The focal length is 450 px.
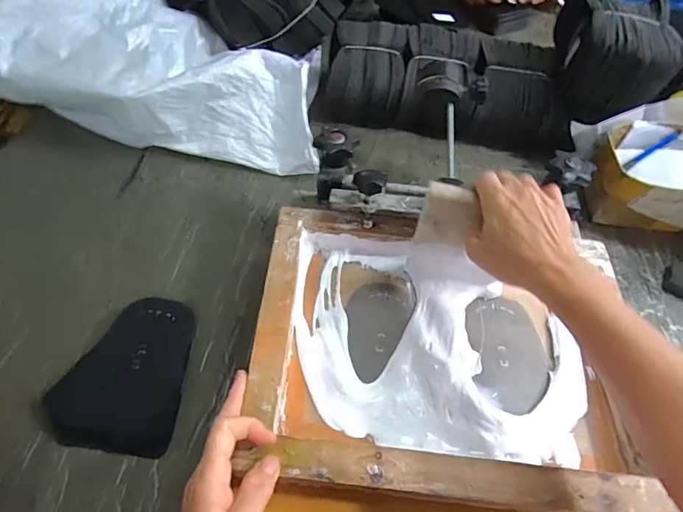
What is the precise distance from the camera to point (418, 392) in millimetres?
401

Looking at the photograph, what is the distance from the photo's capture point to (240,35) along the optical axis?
27.21 inches

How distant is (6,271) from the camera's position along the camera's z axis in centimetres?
50.7

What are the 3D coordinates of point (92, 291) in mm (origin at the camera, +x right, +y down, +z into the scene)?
(-278, 40, 504)

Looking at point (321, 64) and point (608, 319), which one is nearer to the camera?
point (608, 319)

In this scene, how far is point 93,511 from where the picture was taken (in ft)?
1.26

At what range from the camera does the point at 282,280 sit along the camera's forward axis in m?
0.44

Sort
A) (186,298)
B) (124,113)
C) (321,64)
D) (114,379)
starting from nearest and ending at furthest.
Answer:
1. (114,379)
2. (186,298)
3. (124,113)
4. (321,64)

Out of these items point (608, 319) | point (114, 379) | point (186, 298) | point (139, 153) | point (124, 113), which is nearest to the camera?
point (608, 319)

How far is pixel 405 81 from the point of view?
2.222 ft

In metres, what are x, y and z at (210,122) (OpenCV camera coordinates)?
(-0.182, -0.184, 0.624)

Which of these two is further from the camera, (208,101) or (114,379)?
(208,101)

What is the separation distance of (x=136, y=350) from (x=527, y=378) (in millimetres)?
380

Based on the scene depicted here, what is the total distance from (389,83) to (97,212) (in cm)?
44.7

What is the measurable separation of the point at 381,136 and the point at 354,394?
0.46 m

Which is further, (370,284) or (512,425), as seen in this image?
(370,284)

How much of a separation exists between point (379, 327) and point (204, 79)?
0.39m

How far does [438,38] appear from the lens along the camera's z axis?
70.8cm

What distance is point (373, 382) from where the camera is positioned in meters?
0.41

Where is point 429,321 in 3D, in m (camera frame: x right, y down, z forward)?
(0.086, 0.064, 0.444)

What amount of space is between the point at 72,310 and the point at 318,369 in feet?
0.93

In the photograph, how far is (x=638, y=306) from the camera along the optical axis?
0.55 meters

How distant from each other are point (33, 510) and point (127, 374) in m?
0.13
